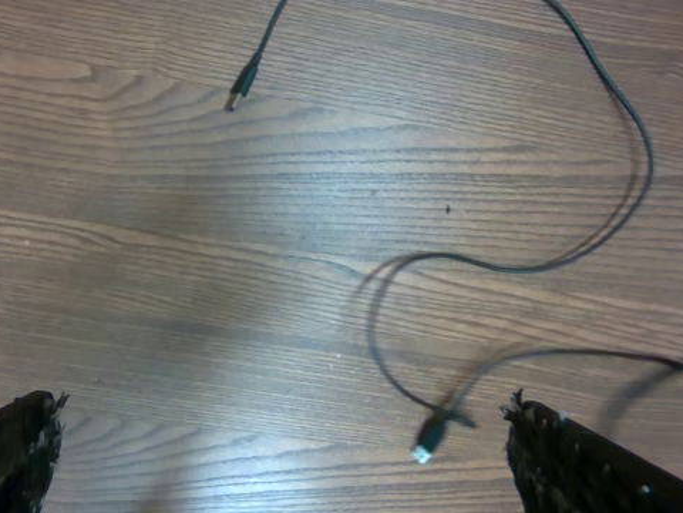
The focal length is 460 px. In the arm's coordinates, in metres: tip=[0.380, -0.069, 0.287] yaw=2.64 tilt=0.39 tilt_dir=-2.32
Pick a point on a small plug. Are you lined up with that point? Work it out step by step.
Small plug: at (249, 73)
Spot straight below the gripper: (253, 270)
Offset right in the picture ≈ -0.005 m
Offset up in the picture ≈ 0.158 m
Picture right, in the arm's axes = (cos(yaw), sin(yaw)) = (cos(2.64), sin(2.64)) = (-0.877, 0.481)
Picture up, in the arm's axes = (-sin(yaw), cos(yaw)) = (-0.481, -0.877)
Move = offset right * picture right + offset up * picture up = -0.005 * (-0.877, 0.481) + 0.158 * (-0.481, -0.877) = (-0.072, -0.141) m
New position = tip + move = (0.380, -0.069) + (-0.072, -0.141) = (0.308, -0.210) m
Distance to move = sqrt((-0.072)^2 + (-0.141)^2) = 0.158 m
Lined up (within 0.02 m)? 0.158 >= 0.02, so no
